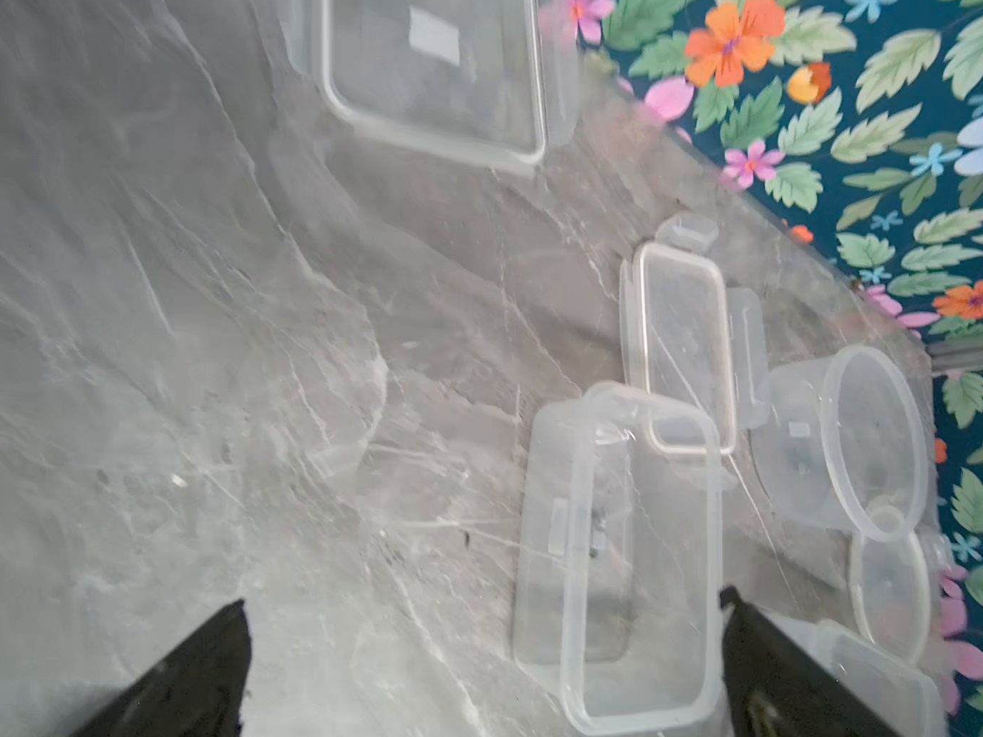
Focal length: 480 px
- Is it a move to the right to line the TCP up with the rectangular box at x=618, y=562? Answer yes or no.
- yes
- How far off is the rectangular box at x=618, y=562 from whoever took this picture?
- Approximately 354 mm.
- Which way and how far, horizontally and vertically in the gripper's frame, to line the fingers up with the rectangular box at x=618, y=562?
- 90 mm right / 199 mm down.
